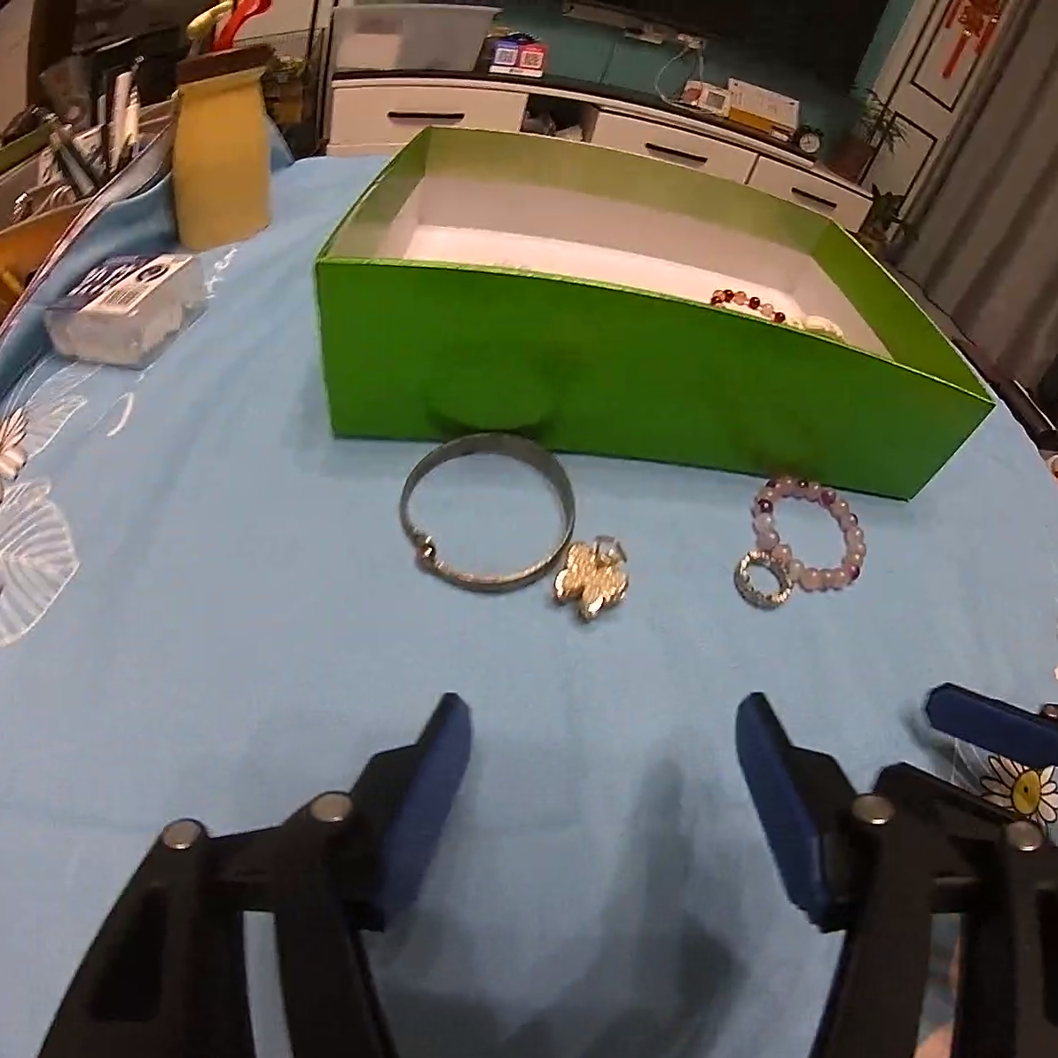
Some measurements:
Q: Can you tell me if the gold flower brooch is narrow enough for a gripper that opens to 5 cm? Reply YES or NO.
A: YES
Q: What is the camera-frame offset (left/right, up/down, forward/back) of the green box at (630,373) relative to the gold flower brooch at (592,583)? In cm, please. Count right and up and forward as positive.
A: (1.2, 6.9, 1.2)
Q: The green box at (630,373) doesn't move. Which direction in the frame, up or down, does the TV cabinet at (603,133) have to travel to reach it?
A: down
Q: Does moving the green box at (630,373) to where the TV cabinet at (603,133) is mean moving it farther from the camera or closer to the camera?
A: farther
